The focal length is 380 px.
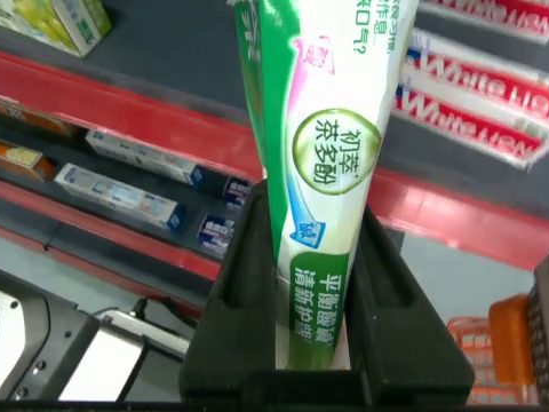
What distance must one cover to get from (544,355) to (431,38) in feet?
0.838

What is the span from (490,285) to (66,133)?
1.156 meters

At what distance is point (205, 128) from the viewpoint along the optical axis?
0.895 feet

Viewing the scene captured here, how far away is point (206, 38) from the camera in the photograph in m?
0.288

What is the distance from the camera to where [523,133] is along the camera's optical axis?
0.226 meters

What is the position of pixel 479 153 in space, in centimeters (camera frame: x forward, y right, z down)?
(25.3, 14.0, -3.5)

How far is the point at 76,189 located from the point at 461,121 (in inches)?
24.84

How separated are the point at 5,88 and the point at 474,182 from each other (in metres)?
0.364

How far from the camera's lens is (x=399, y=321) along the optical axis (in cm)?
7.6

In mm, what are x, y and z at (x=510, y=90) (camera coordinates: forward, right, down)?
(218, 139, -68)

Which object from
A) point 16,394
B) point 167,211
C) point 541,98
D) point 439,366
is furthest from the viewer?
point 167,211

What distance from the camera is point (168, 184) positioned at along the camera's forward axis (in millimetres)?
708

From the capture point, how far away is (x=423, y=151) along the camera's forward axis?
0.254 metres

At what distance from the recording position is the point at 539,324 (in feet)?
1.007

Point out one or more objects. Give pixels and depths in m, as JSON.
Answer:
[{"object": "red strip", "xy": [143, 103], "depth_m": 0.275}]

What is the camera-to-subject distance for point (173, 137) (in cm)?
28.5

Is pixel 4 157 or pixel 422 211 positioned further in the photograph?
pixel 4 157

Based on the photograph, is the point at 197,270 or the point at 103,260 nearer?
the point at 197,270
